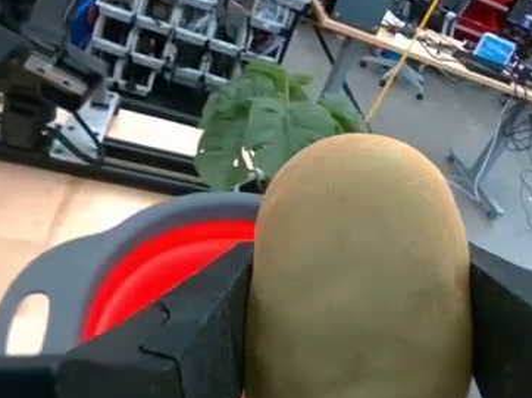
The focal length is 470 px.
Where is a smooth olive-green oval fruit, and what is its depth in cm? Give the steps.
Pixel: (357, 323)
Opposite edges: (250, 287), (468, 287)
Size in the image = 468 - 250 = 218 px
Physical size ≈ 4.1 cm
Distance = focal length · physical size / size in the image = 470 · 4.1 / 218 = 8.8 cm
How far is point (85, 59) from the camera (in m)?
0.369
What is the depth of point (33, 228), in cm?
49.0
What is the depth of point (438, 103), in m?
4.518
